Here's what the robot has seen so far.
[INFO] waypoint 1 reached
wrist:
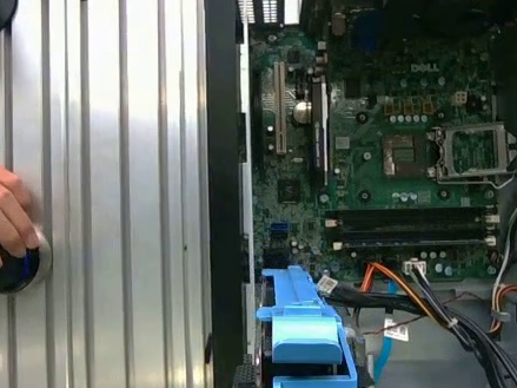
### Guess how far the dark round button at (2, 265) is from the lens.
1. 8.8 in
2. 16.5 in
2.

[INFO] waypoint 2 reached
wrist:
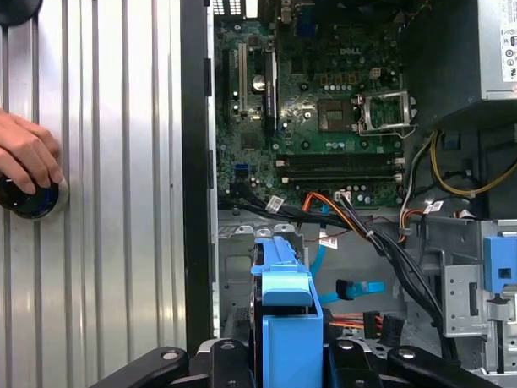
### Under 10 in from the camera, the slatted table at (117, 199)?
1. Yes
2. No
2.

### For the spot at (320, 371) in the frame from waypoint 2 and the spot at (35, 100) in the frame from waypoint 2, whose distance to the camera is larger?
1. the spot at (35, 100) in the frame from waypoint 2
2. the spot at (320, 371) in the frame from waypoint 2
1.

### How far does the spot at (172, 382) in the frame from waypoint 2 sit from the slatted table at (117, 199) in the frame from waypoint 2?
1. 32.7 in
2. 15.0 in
2.

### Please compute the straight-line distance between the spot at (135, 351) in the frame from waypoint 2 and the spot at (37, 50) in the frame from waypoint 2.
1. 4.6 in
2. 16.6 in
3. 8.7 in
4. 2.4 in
2.

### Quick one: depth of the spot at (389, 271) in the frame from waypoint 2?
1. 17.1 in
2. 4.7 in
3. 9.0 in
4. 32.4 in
1.

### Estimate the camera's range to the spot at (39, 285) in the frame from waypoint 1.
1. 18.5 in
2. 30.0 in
1.

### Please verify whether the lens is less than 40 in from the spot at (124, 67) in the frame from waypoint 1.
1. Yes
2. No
1.

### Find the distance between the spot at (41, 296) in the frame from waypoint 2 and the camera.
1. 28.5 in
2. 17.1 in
2.

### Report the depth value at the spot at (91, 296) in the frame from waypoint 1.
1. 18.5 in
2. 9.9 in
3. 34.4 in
1.

